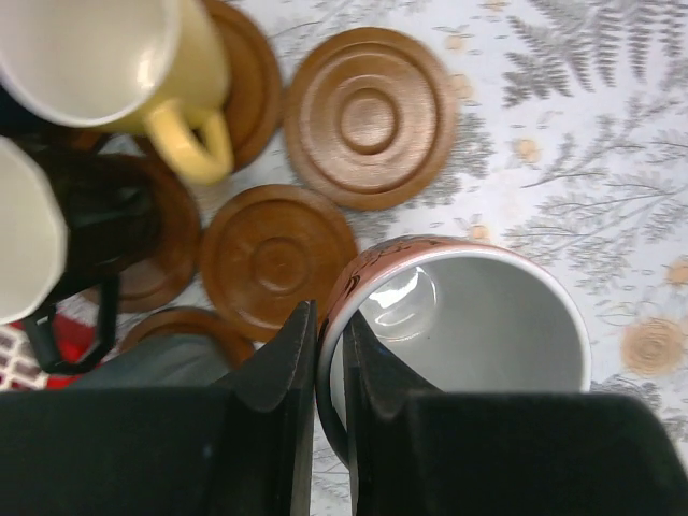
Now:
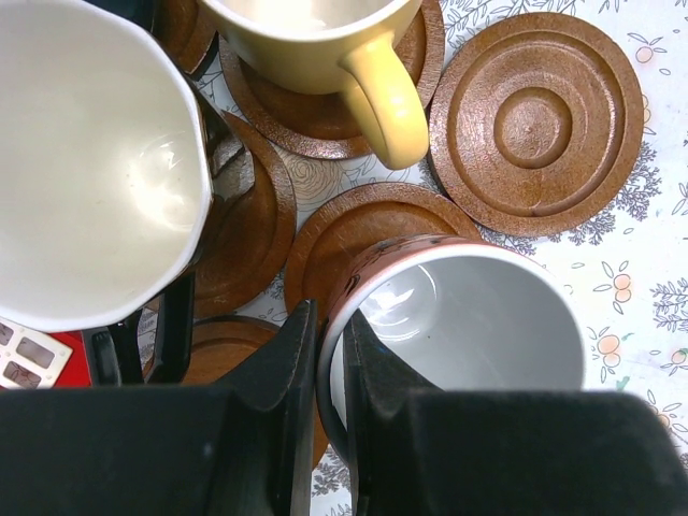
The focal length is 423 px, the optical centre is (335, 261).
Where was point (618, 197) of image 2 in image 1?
[458, 162]
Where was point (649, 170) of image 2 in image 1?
[481, 135]
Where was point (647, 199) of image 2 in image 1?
[485, 159]
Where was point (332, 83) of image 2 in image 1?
hidden
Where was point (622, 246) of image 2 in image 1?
[472, 202]
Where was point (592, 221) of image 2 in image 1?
[441, 186]
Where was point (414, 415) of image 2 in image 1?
on the gripper
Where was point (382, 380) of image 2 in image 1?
on the gripper
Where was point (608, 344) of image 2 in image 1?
hidden
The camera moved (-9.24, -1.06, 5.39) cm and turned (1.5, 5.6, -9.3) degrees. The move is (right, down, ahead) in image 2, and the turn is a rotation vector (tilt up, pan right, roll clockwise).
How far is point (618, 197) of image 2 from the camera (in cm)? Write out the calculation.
Match in image 1: (458, 162)
Lens distortion: small
Without the rotation = (458, 162) rotated by (-1.5, -5.6, 9.3) degrees = (427, 193)
Disparity in x = 427 - 618 = -191 px
Pixels from centre = 427 - 335 = 92 px
Depth = (focal length * move right - pixels from centre * move ahead) / disparity = (423 * (-9.24) - 92 * 5.39) / (-191) = (-3908.52 - 495.88) / (-191) = -4404.4 / (-191) = 23.1 cm
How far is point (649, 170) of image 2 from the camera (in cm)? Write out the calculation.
Match in image 1: (481, 135)
Lens distortion: small
Without the rotation = (481, 135) rotated by (-1.5, -5.6, 9.3) degrees = (452, 171)
Disparity in x = 452 - 649 = -197 px
Pixels from centre = 452 - 335 = 117 px
Depth = (focal length * move right - pixels from centre * move ahead) / disparity = (423 * (-9.24) - 117 * 5.39) / (-197) = (-3908.52 - 630.63) / (-197) = -4539.15 / (-197) = 23.0 cm
